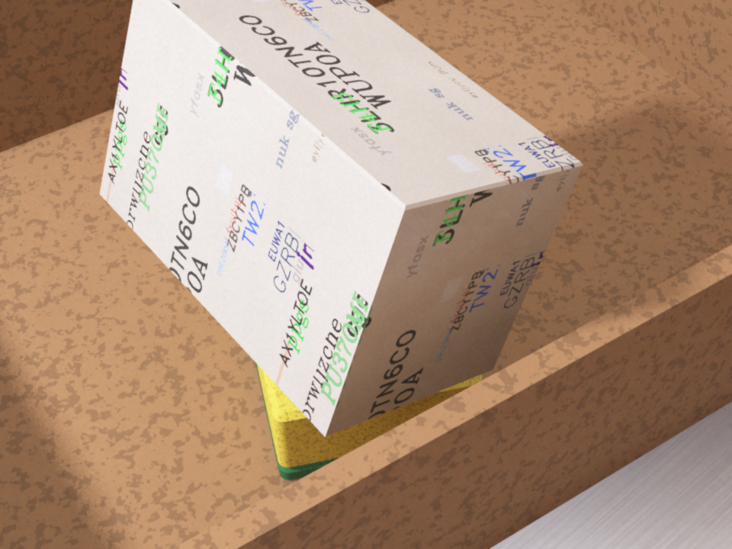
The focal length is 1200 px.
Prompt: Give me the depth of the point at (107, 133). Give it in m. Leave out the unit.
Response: 0.493

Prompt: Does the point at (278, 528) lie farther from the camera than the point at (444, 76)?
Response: Nope

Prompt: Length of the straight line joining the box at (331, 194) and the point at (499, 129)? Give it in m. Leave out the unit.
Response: 0.056

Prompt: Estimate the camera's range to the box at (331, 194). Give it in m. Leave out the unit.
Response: 0.298

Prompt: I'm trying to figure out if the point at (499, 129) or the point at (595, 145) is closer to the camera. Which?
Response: point at (499, 129)

